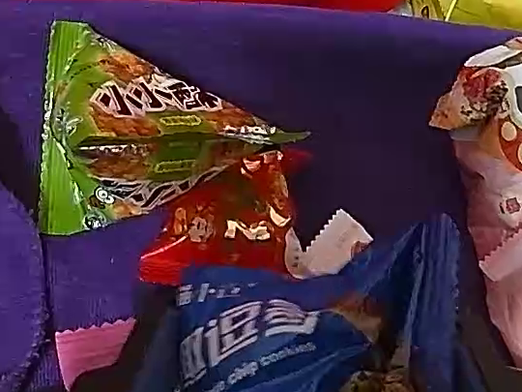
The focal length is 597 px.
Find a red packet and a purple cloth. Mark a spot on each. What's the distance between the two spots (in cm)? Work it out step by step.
Red packet: pixel (223, 221), depth ≈ 18.3 cm
Purple cloth: pixel (1, 240), depth ≈ 17.3 cm
Difference across the image ≈ 7.3 cm
Depth difference = 18.3 − 17.3 = 1.0 cm
Distance = √(difference across the image² + depth difference²) = √(7.3² + 1.0²) = 7.4 cm
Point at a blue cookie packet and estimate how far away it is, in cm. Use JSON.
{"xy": [310, 356], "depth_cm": 10.4}
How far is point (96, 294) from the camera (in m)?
0.18
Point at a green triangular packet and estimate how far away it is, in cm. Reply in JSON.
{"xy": [127, 124], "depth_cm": 15.1}
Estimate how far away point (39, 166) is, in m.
0.19
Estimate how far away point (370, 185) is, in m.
0.24
